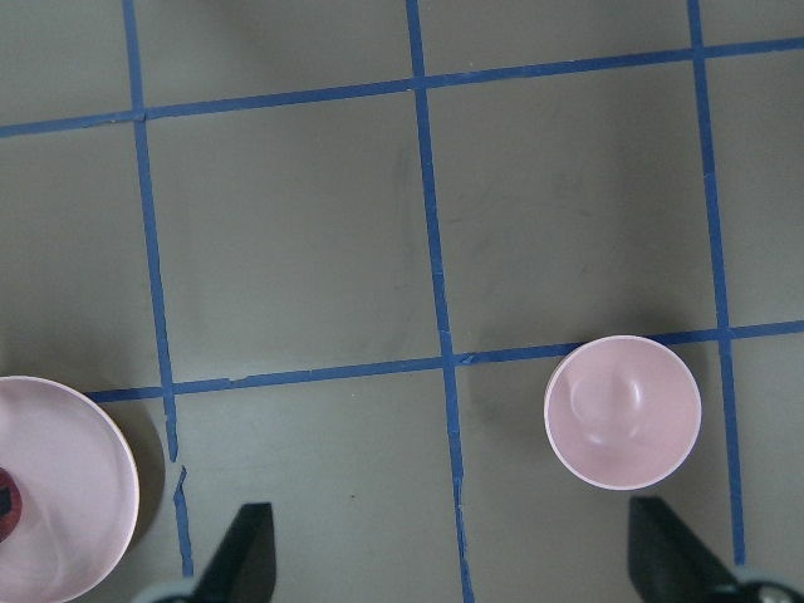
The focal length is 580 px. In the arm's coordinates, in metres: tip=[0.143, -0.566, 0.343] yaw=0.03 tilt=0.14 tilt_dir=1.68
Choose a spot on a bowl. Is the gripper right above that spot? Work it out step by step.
Bowl: pixel (622, 411)
Where the gripper would land: (427, 383)
Offset right in the image ~ 0.164 m
Offset up in the image ~ -0.027 m
Image right, in the arm's axes = (cos(yaw), sin(yaw)) = (cos(0.03), sin(0.03)) = (1.000, 0.030)
Image up, in the arm's axes = (-sin(yaw), cos(yaw)) = (-0.030, 1.000)
Move = offset right * image right + offset up * image up = 0.164 * (1.000, 0.030) + (-0.027) * (-0.030, 1.000) = (0.165, -0.022) m
Target = tip + move = (0.143, -0.566) + (0.165, -0.022) = (0.308, -0.588) m
Length of the move = sqrt(0.165**2 + (-0.022)**2) = 0.166 m
Lined up (within 0.02 m)? 0.166 >= 0.02, so no
